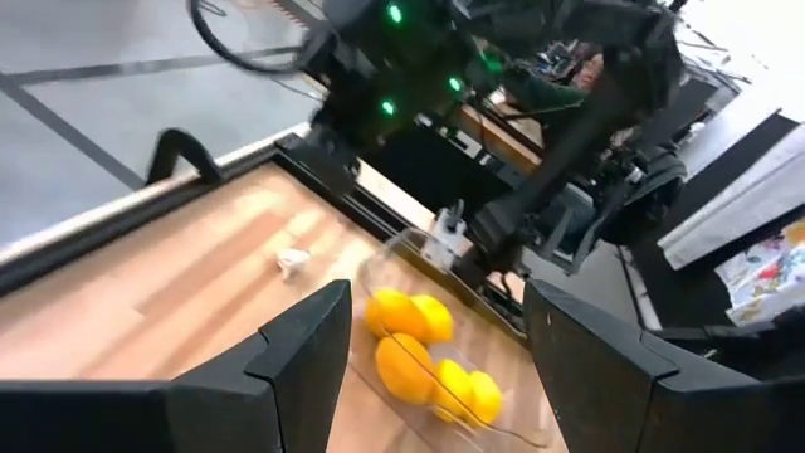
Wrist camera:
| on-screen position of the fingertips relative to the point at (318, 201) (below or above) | below |
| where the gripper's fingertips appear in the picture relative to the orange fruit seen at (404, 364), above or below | above |
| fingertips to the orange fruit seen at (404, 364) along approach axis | 0.265 m |
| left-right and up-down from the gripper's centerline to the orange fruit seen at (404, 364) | left 0.012 m and down 0.229 m |
